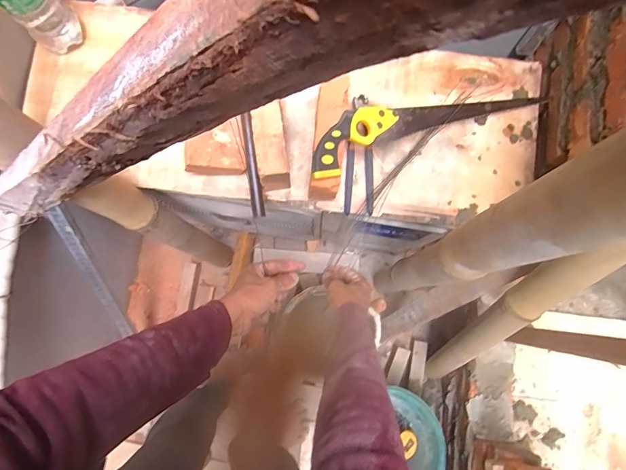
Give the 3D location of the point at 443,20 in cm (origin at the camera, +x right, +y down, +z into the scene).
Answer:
(2.4, -3.9, 7.0)

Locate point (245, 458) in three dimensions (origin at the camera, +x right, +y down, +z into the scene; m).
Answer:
(-0.185, 0.614, 1.059)

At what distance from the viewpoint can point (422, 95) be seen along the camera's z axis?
72.6 centimetres

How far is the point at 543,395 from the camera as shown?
98.0cm

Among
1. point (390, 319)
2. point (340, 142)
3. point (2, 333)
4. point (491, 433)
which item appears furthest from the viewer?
point (390, 319)

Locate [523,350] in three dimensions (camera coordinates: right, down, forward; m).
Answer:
(0.553, 0.305, 1.016)

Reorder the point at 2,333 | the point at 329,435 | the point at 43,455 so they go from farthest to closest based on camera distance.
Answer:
the point at 2,333, the point at 329,435, the point at 43,455

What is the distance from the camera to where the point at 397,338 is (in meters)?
1.185

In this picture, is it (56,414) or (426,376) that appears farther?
(426,376)

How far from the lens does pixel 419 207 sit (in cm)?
70.2

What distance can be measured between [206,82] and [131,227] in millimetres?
665

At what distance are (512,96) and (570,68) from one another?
0.333 feet

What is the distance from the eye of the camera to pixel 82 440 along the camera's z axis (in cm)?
31.0

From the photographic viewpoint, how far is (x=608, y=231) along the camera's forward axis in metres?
0.251

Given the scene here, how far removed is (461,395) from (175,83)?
3.338 ft

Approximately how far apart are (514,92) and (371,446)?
0.686 m

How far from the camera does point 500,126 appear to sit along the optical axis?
0.720 meters

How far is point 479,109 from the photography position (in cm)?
68.2

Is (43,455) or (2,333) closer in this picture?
(43,455)

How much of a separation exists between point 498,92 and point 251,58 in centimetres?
76.9

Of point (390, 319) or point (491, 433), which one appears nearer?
point (491, 433)

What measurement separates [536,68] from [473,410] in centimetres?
74.2

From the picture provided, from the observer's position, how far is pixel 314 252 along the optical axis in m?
1.205
